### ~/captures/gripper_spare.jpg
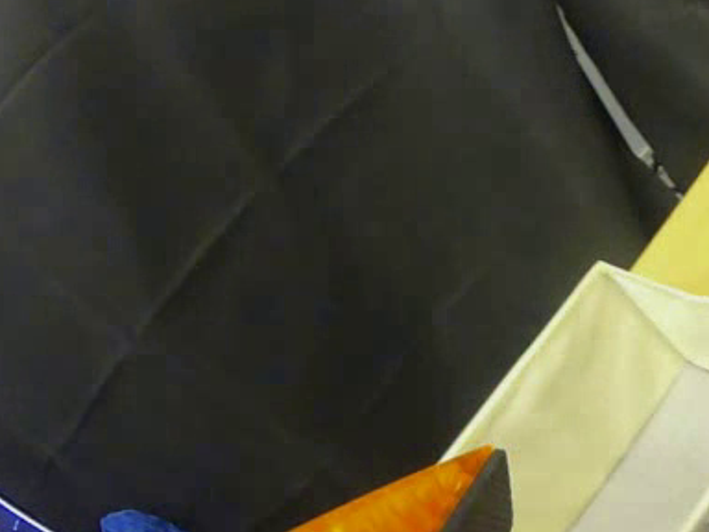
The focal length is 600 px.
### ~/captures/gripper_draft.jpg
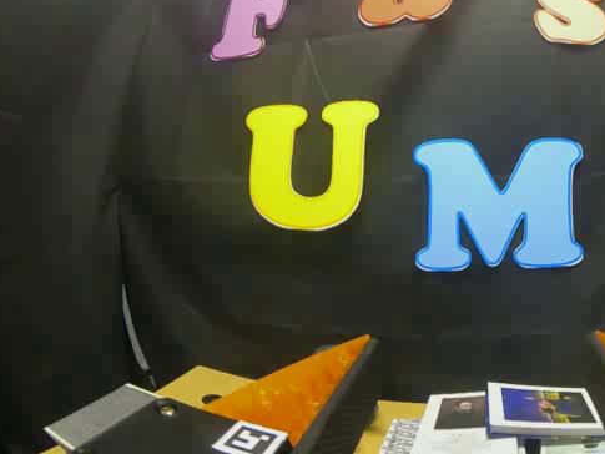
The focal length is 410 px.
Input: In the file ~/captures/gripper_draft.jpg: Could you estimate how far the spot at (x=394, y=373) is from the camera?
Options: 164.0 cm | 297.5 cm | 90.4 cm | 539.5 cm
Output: 90.4 cm
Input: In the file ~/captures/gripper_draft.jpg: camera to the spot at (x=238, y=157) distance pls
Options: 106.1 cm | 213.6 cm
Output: 106.1 cm
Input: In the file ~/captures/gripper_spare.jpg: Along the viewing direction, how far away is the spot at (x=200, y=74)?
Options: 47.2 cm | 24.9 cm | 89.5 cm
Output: 89.5 cm
